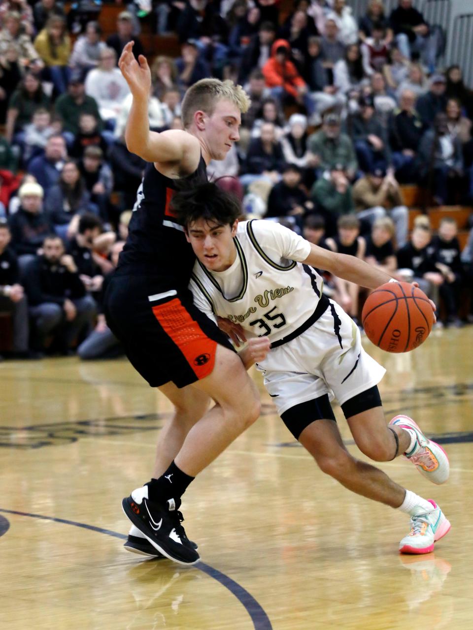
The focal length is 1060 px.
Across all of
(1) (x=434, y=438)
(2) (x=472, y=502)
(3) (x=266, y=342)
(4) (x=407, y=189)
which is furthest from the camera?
(4) (x=407, y=189)

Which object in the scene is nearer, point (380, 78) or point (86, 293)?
point (86, 293)

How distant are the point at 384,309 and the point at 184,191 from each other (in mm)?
974

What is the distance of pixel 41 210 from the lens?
1298 cm

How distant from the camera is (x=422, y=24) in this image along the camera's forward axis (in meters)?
21.5

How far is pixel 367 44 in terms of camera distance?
20.3 m

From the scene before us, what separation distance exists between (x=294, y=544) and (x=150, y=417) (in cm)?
380

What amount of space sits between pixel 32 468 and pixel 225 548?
214cm

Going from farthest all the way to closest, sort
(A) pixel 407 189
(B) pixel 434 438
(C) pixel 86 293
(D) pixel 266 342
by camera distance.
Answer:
(A) pixel 407 189 > (C) pixel 86 293 > (B) pixel 434 438 > (D) pixel 266 342

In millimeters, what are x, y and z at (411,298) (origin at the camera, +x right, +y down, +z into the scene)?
(729, -69, 4414)

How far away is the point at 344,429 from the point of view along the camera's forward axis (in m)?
7.37

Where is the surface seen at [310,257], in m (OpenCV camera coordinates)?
(0.30, -0.24, 4.32)

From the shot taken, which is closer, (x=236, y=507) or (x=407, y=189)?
(x=236, y=507)

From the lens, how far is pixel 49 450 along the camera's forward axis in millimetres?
6840

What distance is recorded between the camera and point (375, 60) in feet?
66.6

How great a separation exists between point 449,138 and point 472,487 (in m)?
14.7

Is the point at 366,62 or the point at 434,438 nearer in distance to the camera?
the point at 434,438

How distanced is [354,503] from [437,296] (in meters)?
11.4

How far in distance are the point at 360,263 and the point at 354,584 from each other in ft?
4.36

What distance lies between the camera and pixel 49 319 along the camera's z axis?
40.9 feet

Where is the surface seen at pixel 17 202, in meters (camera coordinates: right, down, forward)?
(-2.71, -1.39, 13.08)

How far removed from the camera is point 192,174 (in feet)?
13.8

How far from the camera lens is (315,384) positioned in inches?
177
